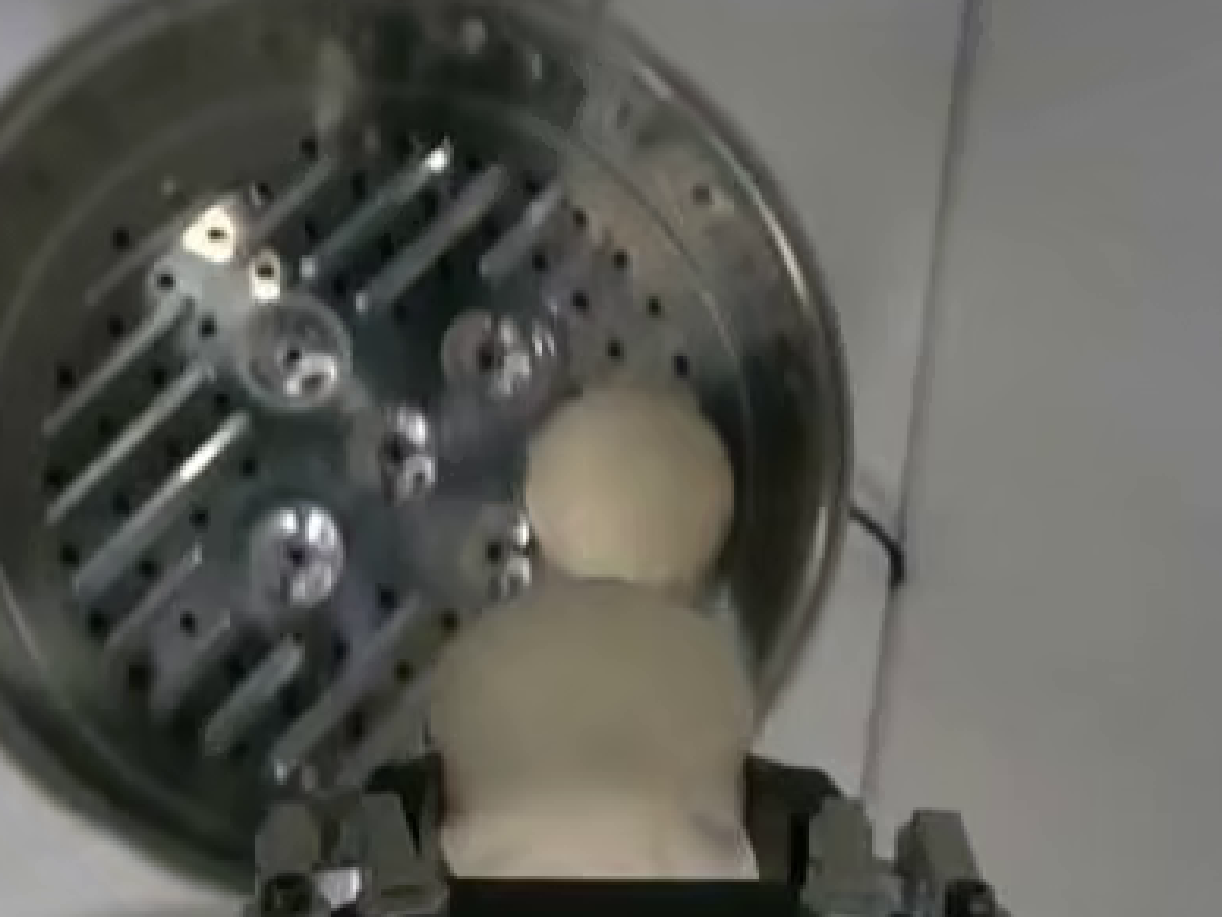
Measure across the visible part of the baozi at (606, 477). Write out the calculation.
Physical span ≈ 7.4 cm
Edge pixels: (526, 464), (732, 499)
Span in the image = √((732 − 526)² + (499 − 464)²) = 209 px
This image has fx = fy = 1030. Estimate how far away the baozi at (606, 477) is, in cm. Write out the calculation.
Depth = focal length × physical span / span in the image = 1030 × 7.4 / 209 = 36.5 cm
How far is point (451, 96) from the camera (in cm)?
38.7
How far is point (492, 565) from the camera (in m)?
0.39
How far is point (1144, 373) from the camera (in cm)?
61.7
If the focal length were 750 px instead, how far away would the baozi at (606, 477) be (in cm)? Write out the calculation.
Depth = focal length × physical span / span in the image = 750 × 7.4 / 209 = 26.6 cm
